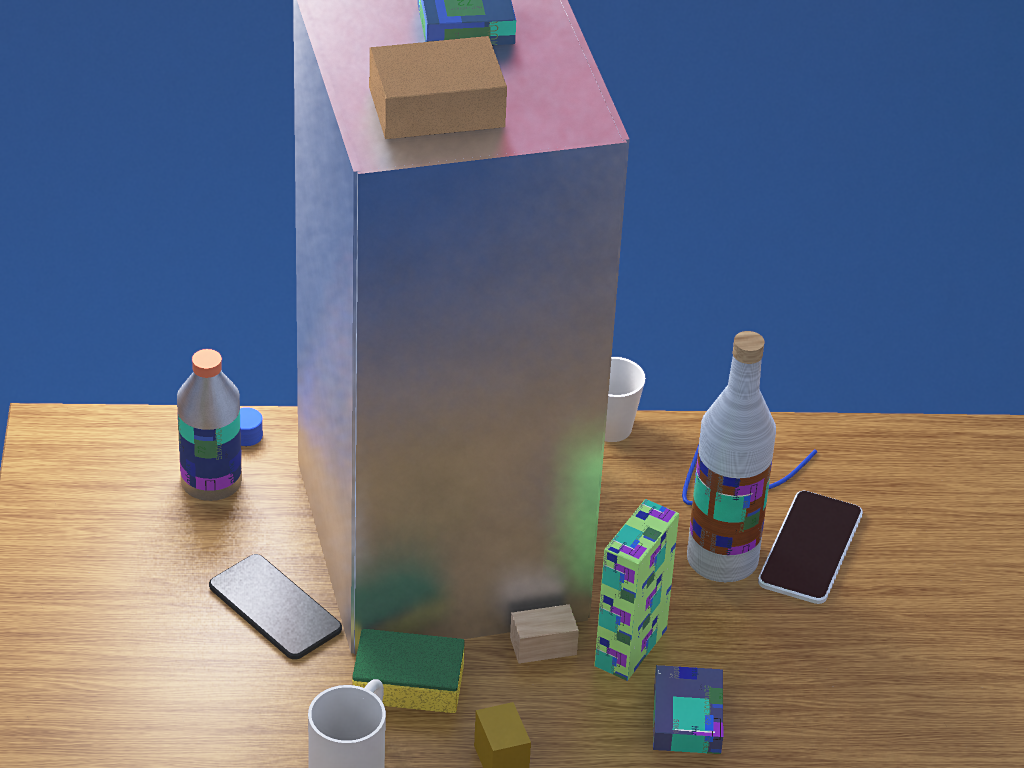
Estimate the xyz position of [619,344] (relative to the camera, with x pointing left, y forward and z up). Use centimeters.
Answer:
(-15.8, 441.4, 5.8)

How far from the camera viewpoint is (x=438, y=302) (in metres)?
2.739

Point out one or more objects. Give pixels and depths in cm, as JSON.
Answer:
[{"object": "phone", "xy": [810, 547], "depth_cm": 315.8}, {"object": "box", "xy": [437, 87], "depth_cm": 264.0}]

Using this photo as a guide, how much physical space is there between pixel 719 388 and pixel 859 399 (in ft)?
0.667

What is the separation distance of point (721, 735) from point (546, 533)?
26.3 centimetres

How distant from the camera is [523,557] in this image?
2.992 m

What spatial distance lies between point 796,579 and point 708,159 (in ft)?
5.670

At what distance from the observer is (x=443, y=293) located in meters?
2.734

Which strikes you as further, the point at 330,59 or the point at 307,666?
the point at 307,666

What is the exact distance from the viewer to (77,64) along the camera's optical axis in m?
4.879

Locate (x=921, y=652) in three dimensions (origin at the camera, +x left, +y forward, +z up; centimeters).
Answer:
(-41.9, 306.2, -27.5)

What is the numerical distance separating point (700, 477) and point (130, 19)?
220.7cm

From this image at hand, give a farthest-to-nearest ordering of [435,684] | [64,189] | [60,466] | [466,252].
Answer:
[64,189], [60,466], [435,684], [466,252]

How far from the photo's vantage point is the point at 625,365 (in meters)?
3.270

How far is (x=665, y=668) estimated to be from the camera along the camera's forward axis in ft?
9.826

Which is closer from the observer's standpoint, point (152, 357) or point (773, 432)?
point (773, 432)

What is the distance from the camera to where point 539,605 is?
304.4 cm

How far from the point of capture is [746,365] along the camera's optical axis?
295.7 cm
